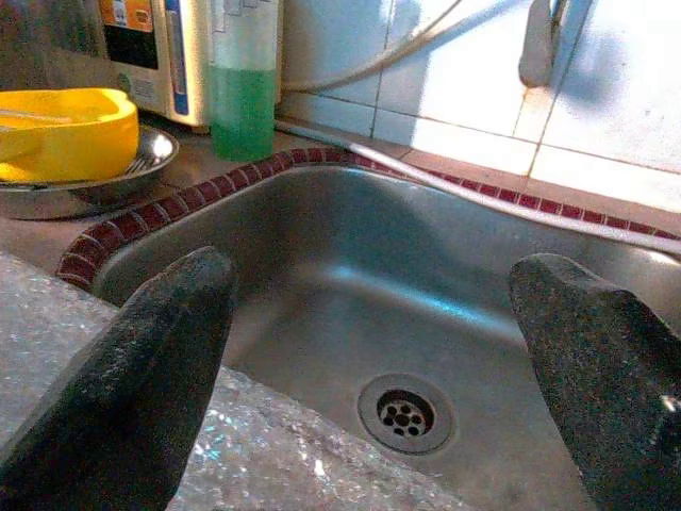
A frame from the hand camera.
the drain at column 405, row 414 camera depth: 37 cm
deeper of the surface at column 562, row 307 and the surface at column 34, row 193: the surface at column 34, row 193
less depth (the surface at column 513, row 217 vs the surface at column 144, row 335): the surface at column 144, row 335
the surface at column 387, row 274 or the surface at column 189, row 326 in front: the surface at column 189, row 326
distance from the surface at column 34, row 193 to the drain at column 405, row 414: 32 cm
